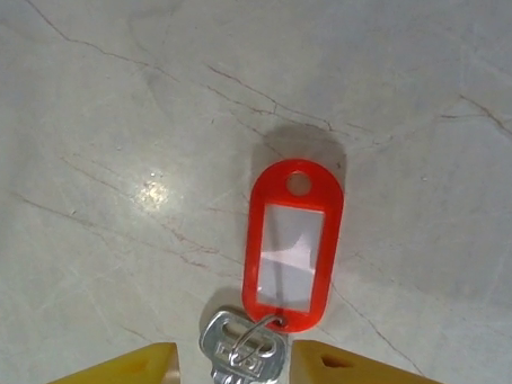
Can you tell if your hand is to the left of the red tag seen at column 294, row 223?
yes
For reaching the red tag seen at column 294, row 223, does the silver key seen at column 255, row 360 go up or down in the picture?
up
